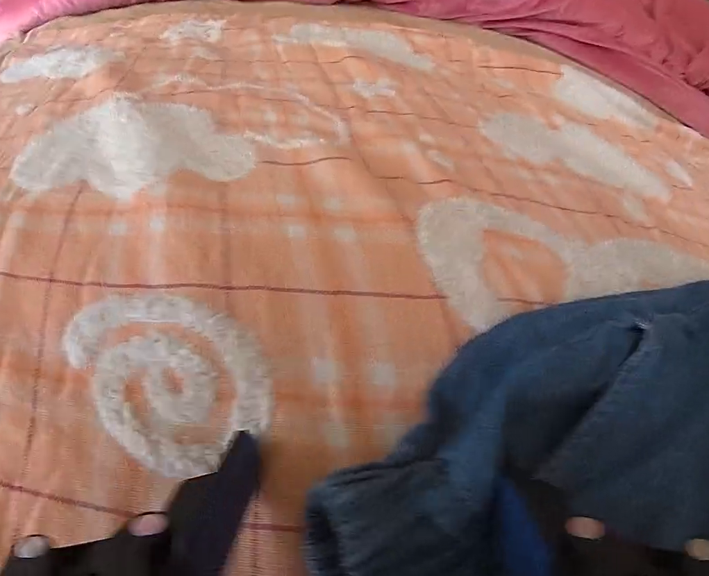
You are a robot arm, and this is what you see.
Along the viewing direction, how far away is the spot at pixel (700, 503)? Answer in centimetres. ~9.4 centimetres
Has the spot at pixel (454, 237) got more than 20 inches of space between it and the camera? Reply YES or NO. NO
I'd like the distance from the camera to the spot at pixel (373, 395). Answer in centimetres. ~13.1 centimetres
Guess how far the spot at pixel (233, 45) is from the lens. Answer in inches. ~12.5 inches
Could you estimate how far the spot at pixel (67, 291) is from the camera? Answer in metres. ~0.136 metres
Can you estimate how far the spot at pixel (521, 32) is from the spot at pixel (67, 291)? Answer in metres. ~0.698 metres
